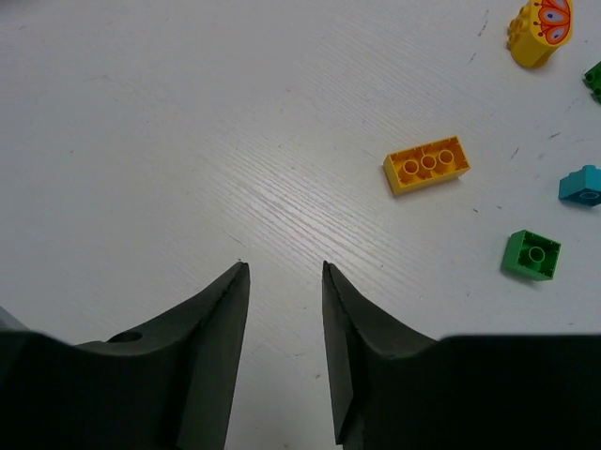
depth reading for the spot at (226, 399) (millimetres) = 111
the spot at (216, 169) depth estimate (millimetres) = 326
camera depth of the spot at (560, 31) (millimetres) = 328
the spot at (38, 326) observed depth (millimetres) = 294
